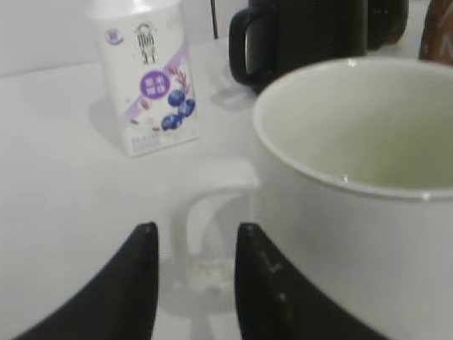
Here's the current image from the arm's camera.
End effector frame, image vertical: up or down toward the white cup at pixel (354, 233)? Up
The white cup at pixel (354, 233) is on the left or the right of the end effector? Right
